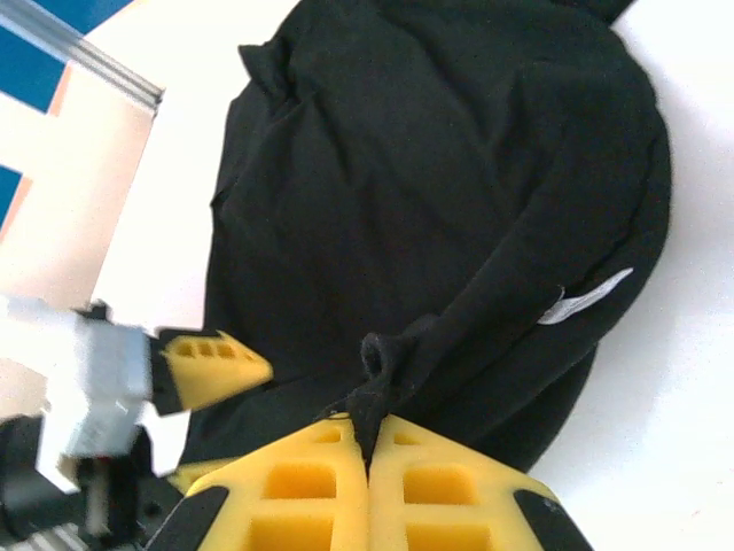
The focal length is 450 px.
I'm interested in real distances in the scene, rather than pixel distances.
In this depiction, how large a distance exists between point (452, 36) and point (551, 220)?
0.23 metres

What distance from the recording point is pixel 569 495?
0.27 meters

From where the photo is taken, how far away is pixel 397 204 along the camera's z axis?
39.2cm

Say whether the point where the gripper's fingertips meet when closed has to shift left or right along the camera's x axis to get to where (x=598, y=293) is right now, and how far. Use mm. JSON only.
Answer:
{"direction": "right", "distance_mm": 135}

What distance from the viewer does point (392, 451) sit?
74 millimetres

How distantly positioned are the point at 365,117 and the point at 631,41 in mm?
227

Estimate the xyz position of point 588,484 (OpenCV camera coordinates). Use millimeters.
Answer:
(131, 122, 260)

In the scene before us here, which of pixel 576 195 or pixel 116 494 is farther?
pixel 576 195

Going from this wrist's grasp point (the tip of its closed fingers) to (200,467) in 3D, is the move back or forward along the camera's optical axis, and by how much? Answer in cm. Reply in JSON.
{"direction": "forward", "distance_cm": 12.2}

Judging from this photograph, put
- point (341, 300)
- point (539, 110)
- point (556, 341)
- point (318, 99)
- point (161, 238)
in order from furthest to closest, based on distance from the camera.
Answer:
1. point (161, 238)
2. point (318, 99)
3. point (341, 300)
4. point (539, 110)
5. point (556, 341)

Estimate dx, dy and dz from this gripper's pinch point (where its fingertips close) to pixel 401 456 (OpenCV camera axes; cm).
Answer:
(0.5, -0.5, -2.2)

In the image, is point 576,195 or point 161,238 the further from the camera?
point 161,238

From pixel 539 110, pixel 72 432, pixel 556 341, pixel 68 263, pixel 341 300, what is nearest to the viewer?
pixel 72 432

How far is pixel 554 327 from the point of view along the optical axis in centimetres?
25.4

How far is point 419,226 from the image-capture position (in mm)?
373

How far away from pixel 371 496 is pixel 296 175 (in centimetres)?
44.7

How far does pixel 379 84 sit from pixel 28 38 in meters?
0.65

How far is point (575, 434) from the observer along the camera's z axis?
0.27 meters

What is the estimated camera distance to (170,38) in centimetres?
71.0

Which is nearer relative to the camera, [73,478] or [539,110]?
[73,478]

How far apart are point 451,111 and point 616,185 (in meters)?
0.15

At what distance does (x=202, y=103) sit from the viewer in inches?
27.47

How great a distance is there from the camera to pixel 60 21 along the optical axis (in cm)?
72.2

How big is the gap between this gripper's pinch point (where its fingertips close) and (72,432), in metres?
0.15

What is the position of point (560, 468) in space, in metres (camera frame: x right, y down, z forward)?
(0.119, 0.117, 0.271)

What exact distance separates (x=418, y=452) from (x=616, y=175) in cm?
27.4

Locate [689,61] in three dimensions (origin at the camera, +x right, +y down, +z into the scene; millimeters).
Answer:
(218, -144, 300)
